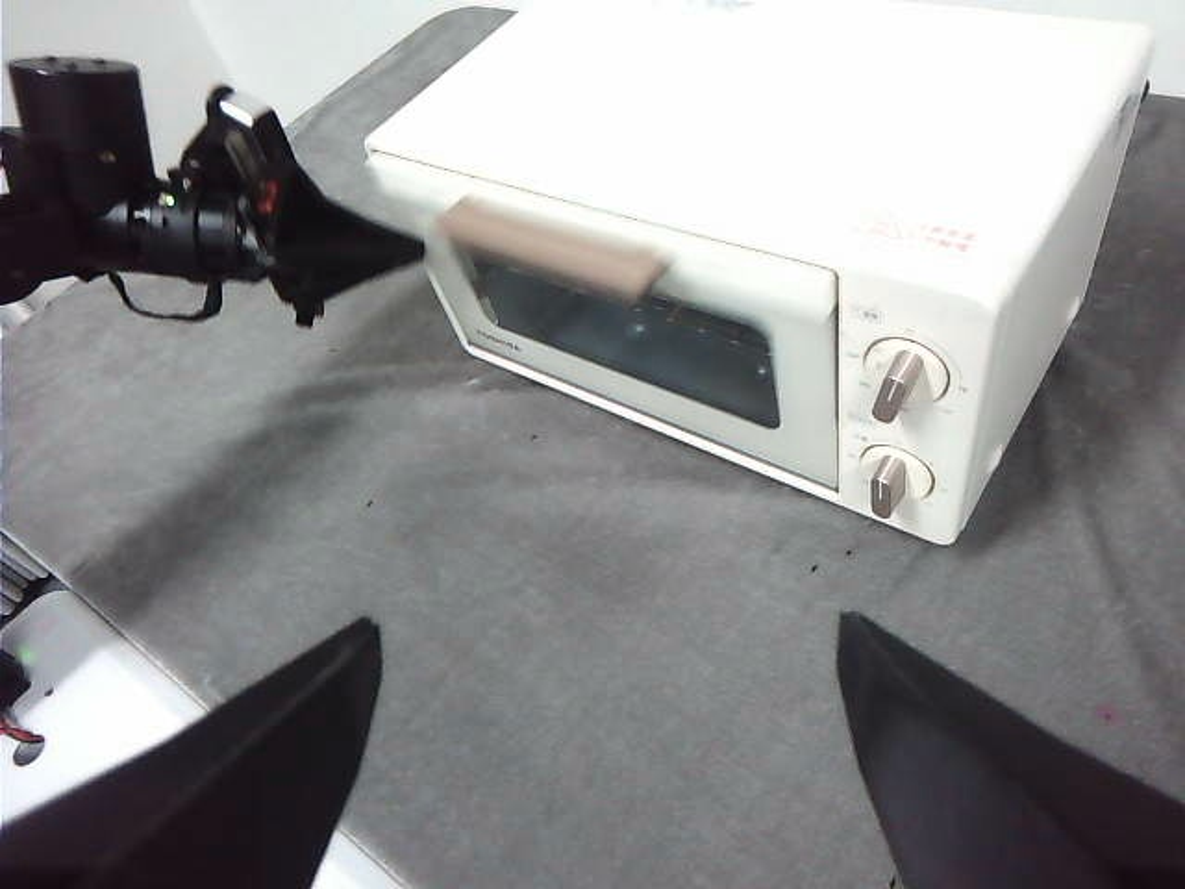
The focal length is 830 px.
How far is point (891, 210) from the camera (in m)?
0.354
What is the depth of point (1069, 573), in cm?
45.0
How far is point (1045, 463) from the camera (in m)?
0.493
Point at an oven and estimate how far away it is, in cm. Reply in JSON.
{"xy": [776, 128], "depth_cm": 40.7}
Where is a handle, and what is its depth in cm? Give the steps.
Location: (550, 249)
Opposite edges: (544, 273), (558, 224)
Size in pixels = sqrt((558 - 544)^2 + (273 - 224)^2) = 51 px
Physical size: about 2.6 cm
Distance from the camera = focal length * physical size / size in pixels = 830 * 2.6 / 51 = 42.3 cm
